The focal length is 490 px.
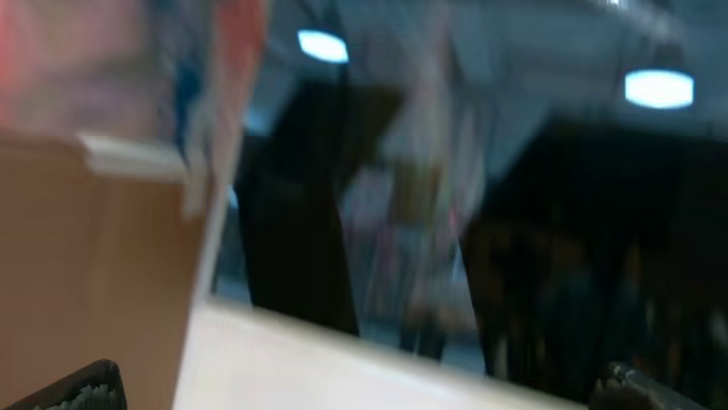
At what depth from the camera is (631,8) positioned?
5.967 ft

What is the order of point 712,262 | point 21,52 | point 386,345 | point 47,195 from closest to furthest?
point 21,52
point 47,195
point 386,345
point 712,262

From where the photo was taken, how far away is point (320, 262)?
2.762 feet

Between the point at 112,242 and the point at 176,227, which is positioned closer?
the point at 112,242

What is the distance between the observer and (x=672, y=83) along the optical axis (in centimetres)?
177.1

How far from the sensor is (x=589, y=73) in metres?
1.835

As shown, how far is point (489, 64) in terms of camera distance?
1926 millimetres

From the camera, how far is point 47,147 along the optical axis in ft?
1.763

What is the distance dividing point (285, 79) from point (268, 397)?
0.549 m

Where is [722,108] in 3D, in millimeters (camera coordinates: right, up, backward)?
(1247, 336, -1723)

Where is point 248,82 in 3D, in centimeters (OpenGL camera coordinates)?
(-20.6, 21.9, -88.0)

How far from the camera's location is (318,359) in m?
0.790

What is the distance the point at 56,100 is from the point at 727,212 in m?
1.968

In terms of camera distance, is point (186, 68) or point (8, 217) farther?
point (186, 68)

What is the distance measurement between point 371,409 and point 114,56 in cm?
61.6

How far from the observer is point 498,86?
6.279ft

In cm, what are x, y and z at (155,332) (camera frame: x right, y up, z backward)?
(-33.3, -20.3, -76.9)

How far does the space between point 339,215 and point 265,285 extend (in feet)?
0.607

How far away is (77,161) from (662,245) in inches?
71.51

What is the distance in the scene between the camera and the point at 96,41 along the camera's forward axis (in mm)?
574

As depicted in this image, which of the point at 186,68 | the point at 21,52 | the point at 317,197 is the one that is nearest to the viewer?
the point at 21,52

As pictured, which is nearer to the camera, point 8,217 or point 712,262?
point 8,217

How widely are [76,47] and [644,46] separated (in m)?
1.881
